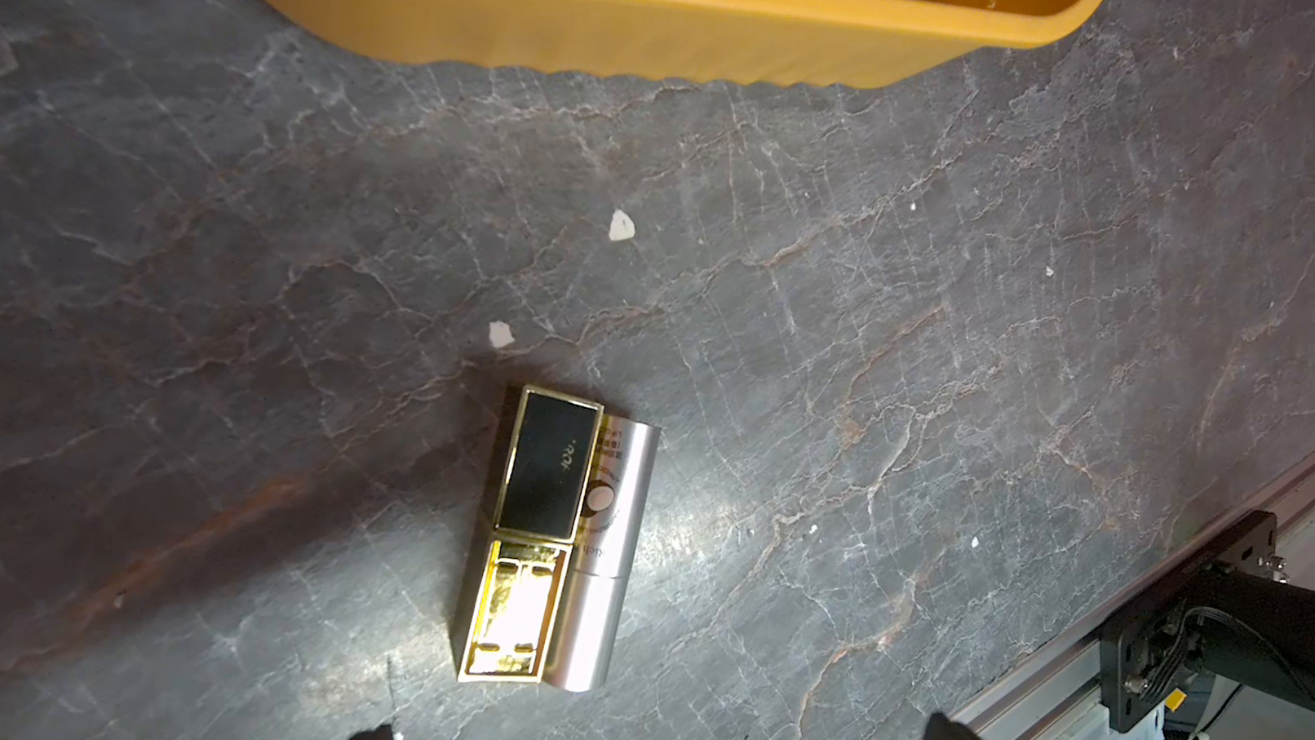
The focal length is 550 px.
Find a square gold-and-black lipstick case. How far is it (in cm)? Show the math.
Location: (515, 577)
Edges: (490, 679), (560, 393)
Span in pixels = √((560 - 490)² + (679 - 393)²) = 294 px
Real span ≈ 7.5 cm
Distance = focal length × real span / span in pixels = 550 × 7.5 / 294 = 14.0 cm
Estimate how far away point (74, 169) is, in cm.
11.6
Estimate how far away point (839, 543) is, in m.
0.227
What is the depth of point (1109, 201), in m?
0.277
